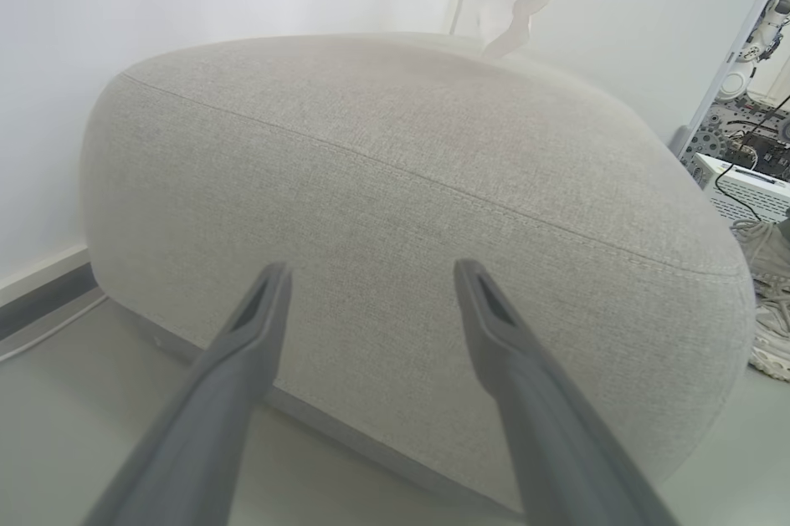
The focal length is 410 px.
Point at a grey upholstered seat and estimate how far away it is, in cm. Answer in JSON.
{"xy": [366, 159], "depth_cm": 27.6}
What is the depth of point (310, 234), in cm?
28.4
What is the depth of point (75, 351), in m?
0.483
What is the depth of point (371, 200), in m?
0.269
